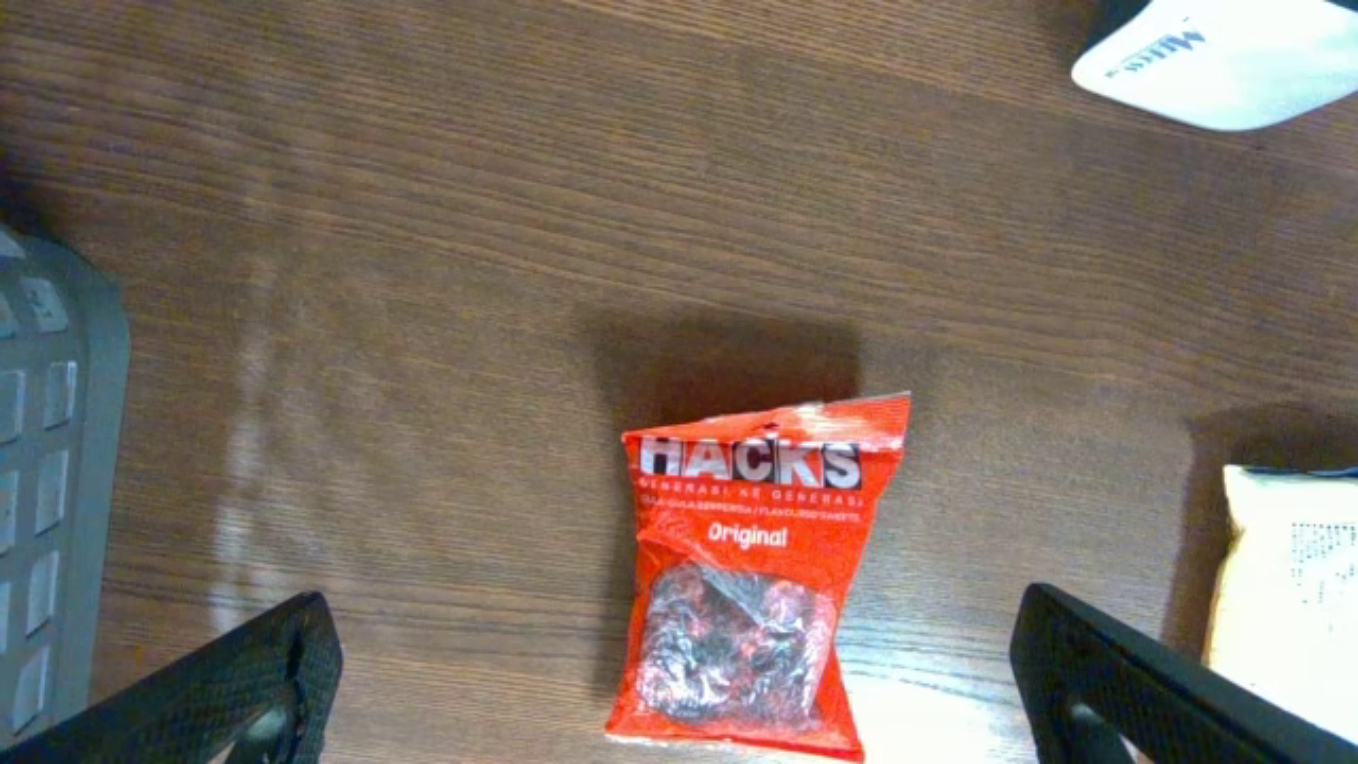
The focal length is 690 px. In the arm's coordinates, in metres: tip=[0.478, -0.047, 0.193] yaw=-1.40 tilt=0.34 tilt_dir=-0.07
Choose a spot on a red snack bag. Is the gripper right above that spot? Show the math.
Red snack bag: pixel (756, 484)
Where the gripper would land: (639, 403)
Offset right in the image: about 0.046 m
Offset up in the image: about -0.028 m
Image right, in the arm's axes = (cos(yaw), sin(yaw)) = (cos(-1.40), sin(-1.40)) = (0.170, -0.985)
Image up, in the arm's axes = (-sin(yaw), cos(yaw)) = (0.985, 0.170)
Move = offset right * image right + offset up * image up = 0.046 * (0.170, -0.985) + (-0.028) * (0.985, 0.170) = (-0.020, -0.050) m
Target = tip + move = (0.478, -0.047) + (-0.020, -0.050) = (0.458, -0.097) m
Distance to move = sqrt((-0.020)^2 + (-0.050)^2) = 0.054 m
Lined up (within 0.02 m)? 0.054 >= 0.02, so no
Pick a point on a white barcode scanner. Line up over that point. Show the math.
White barcode scanner: pixel (1227, 64)
Where the gripper would land: (639, 403)
Offset right in the image: about 0.212 m
Offset up in the image: about 0.132 m
Image right, in the arm's axes = (cos(yaw), sin(yaw)) = (cos(-1.40), sin(-1.40)) = (0.170, -0.985)
Image up, in the arm's axes = (-sin(yaw), cos(yaw)) = (0.985, 0.170)
Move = offset right * image right + offset up * image up = 0.212 * (0.170, -0.985) + 0.132 * (0.985, 0.170) = (0.166, -0.186) m
Target = tip + move = (0.478, -0.047) + (0.166, -0.186) = (0.644, -0.233) m
Distance to move = sqrt(0.166^2 + (-0.186)^2) = 0.249 m
Already lined up (within 0.02 m)? 0.249 >= 0.02, so no
